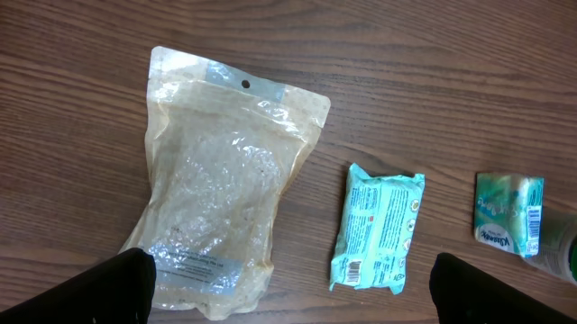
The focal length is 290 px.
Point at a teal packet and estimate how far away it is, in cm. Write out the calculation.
Position in the image: (383, 197)
Endpoints: (341, 225), (410, 238)
Size in the image = √((410 − 341)² + (238 − 225)²) = 70 px
Actual size ≈ 7.0 cm
Distance = focal length × actual size / size in the image = 290 × 7.0 / 70 = 29.0 cm
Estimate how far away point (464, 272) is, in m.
0.08
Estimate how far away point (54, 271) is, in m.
0.27
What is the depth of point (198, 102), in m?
0.25
